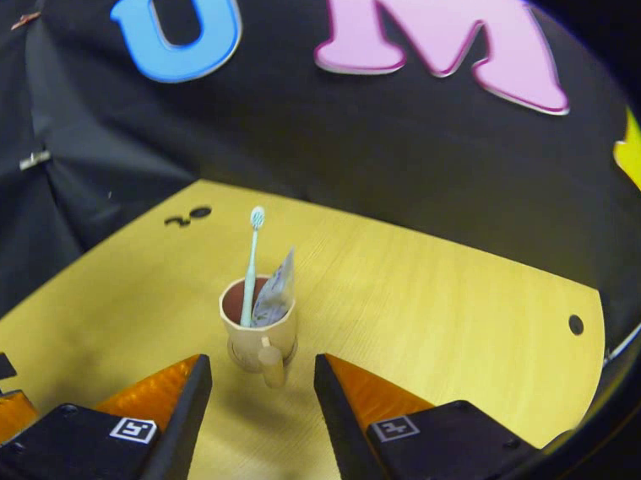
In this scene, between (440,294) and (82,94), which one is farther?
(82,94)

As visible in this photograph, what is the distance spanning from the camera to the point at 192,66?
0.35 m

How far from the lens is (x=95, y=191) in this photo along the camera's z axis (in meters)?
0.63

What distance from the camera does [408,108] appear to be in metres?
0.33

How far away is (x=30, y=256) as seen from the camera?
1.756 ft

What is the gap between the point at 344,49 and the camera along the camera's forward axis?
0.933 ft

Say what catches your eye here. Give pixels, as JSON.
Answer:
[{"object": "beige ceramic cup", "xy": [260, 333]}, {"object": "pale toothbrush", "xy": [252, 261]}, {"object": "toothpaste tube", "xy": [277, 292]}]

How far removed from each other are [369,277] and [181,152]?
55.4 cm

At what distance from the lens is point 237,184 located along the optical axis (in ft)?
2.13

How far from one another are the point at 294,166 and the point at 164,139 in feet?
1.19

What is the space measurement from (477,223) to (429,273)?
0.14 meters

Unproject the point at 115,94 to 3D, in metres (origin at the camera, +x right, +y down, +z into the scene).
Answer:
(-0.495, -0.437, 0.451)

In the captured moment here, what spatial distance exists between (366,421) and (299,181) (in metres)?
0.51

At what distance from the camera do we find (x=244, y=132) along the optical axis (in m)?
0.47

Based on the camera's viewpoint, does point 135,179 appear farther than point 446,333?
Yes

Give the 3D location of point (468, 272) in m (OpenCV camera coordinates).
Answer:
(0.262, 0.061, 0.423)

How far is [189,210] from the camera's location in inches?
23.31

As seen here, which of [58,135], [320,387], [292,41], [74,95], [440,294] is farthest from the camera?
[58,135]
